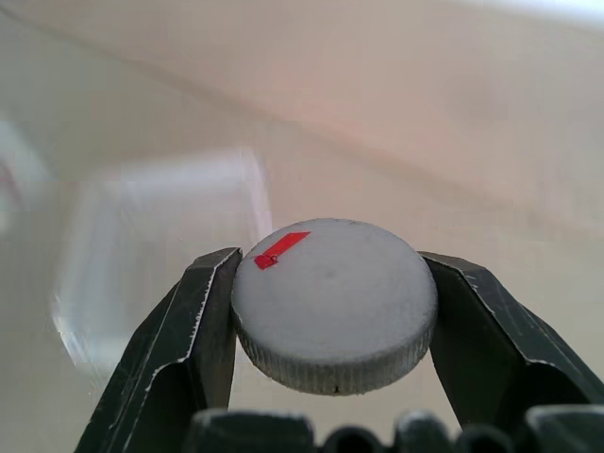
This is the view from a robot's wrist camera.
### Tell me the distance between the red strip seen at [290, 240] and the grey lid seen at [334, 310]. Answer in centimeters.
2.8

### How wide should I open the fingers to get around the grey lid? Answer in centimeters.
4.4

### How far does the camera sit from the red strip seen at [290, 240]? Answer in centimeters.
10.1

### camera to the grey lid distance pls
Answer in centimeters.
7.9

